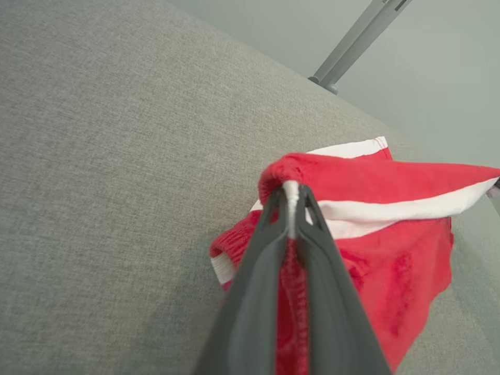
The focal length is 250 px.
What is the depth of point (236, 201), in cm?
19.5
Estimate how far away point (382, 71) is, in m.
0.68
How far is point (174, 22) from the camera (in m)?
0.27
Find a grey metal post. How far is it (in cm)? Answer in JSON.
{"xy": [358, 38], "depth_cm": 61.2}
